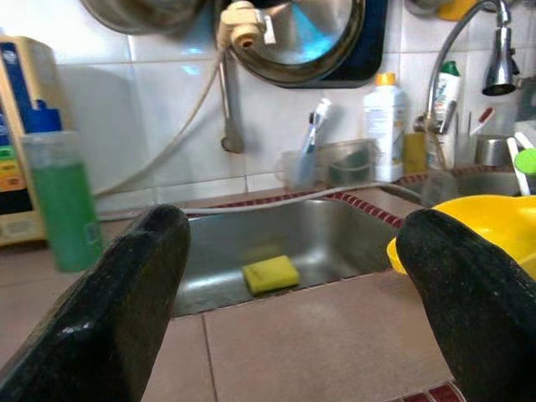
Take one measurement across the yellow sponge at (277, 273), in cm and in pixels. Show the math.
Physical size ≈ 9.7 cm
Endpoints: (246, 281), (295, 269)
Apparent size = sqrt((295 - 246)^2 + (281 - 269)^2) = 50 px
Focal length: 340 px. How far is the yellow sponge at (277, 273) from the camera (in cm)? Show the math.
Distance from the camera = focal length * physical size / apparent size = 340 * 9.7 / 50 = 66.0 cm
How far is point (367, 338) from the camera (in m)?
0.273
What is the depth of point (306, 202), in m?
0.677
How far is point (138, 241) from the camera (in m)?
0.075
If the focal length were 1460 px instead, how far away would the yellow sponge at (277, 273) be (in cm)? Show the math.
Distance from the camera = focal length * physical size / apparent size = 1460 * 9.7 / 50 = 283.2 cm
